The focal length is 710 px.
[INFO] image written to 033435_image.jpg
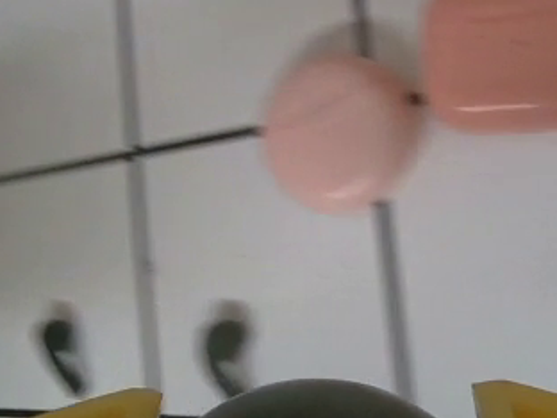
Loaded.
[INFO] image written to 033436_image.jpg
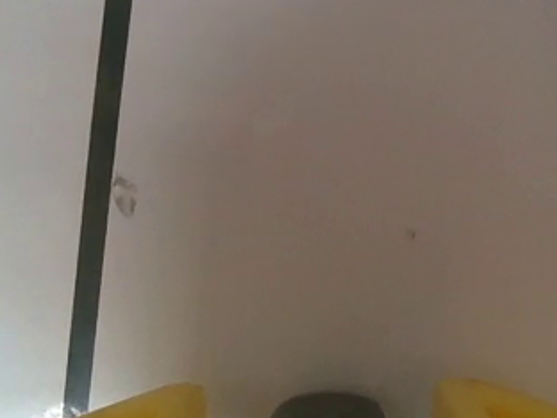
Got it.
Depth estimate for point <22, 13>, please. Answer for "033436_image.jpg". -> 9.9 centimeters.
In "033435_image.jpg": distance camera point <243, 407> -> 8.8 centimeters.
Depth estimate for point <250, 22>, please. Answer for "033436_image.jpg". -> 9.4 centimeters.
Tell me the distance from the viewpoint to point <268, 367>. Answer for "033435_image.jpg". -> 24.4 centimeters.
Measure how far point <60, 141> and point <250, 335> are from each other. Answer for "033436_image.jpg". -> 3.9 centimeters.
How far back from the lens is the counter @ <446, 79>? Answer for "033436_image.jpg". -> 9.1 centimeters.
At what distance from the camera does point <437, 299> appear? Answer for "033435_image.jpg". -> 21.3 centimeters.
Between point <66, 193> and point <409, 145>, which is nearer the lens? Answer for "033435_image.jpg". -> Point <409, 145>.
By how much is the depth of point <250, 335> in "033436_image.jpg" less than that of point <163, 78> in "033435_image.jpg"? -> 16.4 centimeters.
